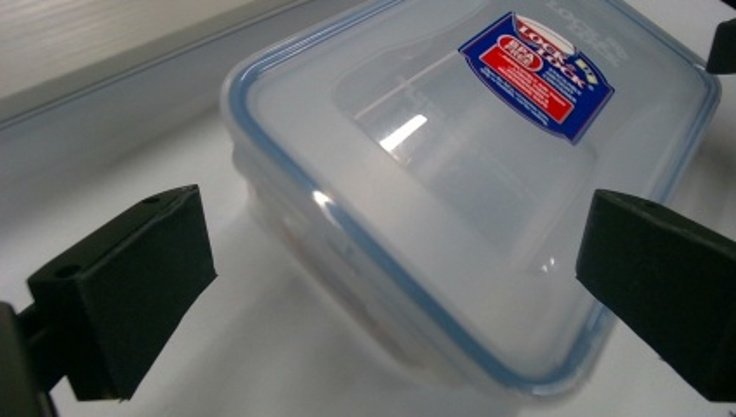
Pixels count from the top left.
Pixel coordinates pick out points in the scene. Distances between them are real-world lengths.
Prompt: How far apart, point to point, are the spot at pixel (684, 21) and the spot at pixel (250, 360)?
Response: Around 45.0 cm, point to point.

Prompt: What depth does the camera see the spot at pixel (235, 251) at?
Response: It's about 15.1 cm away.

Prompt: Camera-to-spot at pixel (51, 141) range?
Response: It's about 15.2 cm away.

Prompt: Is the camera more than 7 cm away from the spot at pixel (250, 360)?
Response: Yes

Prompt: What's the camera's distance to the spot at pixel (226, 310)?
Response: The depth is 14.0 cm.

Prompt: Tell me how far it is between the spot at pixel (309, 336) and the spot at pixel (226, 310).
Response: Around 3.3 cm.

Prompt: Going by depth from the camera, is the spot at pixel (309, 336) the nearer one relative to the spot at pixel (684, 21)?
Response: Yes

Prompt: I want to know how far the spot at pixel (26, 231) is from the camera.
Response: I'd say 13.5 cm.

